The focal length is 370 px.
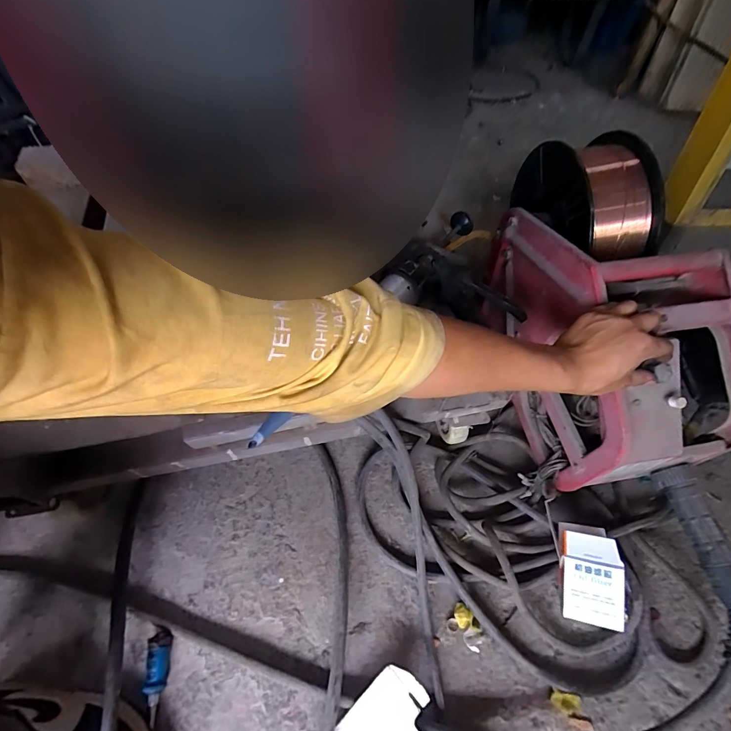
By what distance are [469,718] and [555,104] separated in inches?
65.72

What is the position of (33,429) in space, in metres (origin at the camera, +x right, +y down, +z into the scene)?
(-0.380, 0.074, 0.430)

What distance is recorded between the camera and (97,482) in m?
0.473

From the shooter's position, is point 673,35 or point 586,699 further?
point 673,35

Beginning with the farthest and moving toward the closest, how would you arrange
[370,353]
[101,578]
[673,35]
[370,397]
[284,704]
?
[673,35], [101,578], [284,704], [370,397], [370,353]

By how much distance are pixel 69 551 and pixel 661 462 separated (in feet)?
2.868

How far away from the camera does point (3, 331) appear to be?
5.37 inches

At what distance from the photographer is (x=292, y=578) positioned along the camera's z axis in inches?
21.78

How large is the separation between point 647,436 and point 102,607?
0.766 metres

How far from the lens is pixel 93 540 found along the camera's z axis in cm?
58.7

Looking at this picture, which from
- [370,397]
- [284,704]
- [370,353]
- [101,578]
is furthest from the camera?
[101,578]

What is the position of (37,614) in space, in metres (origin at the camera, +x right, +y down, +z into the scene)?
(-0.462, 0.352, 0.526)

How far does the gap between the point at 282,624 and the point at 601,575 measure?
0.438 meters

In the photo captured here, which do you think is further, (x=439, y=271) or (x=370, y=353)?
(x=439, y=271)

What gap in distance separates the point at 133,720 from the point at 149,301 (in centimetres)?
56.7

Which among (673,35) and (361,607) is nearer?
(361,607)

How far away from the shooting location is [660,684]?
0.495 meters

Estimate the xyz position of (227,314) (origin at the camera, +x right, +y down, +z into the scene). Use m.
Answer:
(-0.068, -0.025, 0.184)

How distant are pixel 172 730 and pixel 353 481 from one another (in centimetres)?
38.3

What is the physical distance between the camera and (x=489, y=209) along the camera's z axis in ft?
3.546

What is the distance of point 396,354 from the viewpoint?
0.240 meters

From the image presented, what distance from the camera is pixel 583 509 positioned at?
2.026 feet

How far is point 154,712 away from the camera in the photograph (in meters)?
0.470
